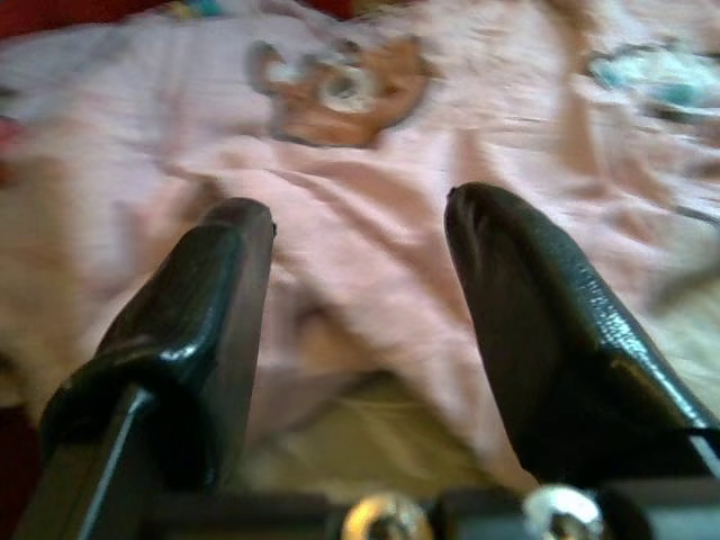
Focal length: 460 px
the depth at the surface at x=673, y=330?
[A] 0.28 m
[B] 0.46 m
[A] 0.28 m
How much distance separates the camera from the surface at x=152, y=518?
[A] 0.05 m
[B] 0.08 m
[A] 0.05 m
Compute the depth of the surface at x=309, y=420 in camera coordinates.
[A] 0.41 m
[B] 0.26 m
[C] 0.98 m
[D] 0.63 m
[B] 0.26 m
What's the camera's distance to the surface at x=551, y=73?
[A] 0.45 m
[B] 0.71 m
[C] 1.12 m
[A] 0.45 m
